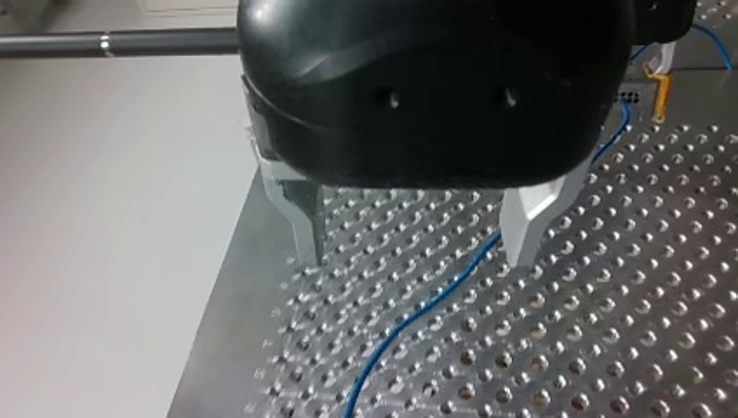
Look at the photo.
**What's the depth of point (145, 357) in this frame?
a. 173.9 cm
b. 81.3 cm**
b.

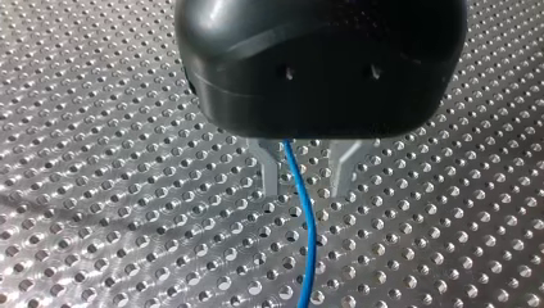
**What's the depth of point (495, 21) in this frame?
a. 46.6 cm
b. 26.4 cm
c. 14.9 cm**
a.

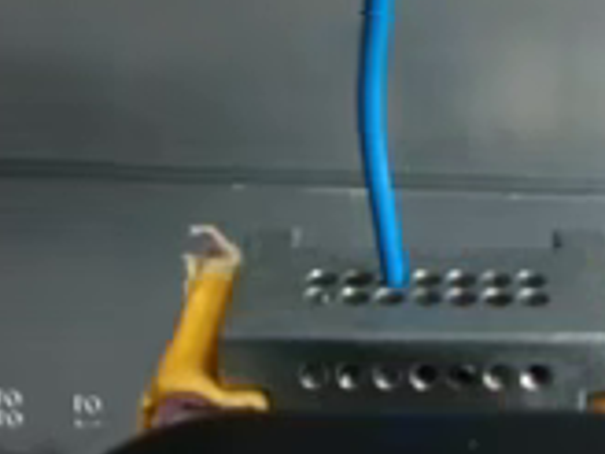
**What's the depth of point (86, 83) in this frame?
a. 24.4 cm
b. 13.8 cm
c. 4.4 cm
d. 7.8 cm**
a.

